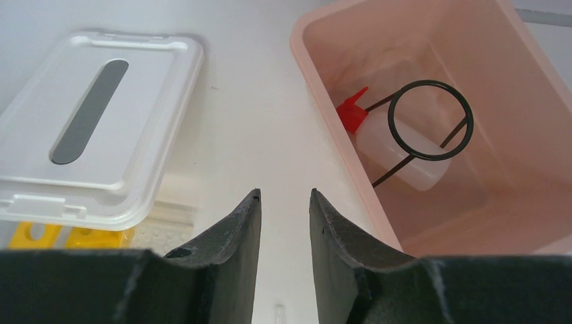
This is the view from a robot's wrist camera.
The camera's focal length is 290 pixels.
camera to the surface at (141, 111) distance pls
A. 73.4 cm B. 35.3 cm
B
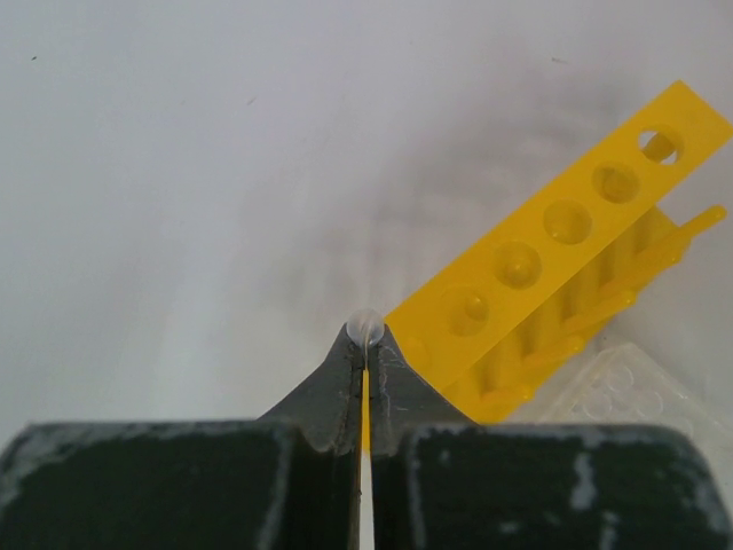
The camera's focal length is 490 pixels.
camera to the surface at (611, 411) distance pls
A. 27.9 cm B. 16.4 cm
A
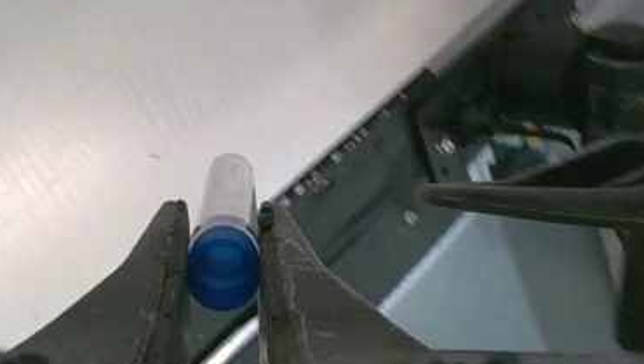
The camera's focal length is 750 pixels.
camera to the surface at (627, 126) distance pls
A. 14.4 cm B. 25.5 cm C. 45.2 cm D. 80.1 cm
C
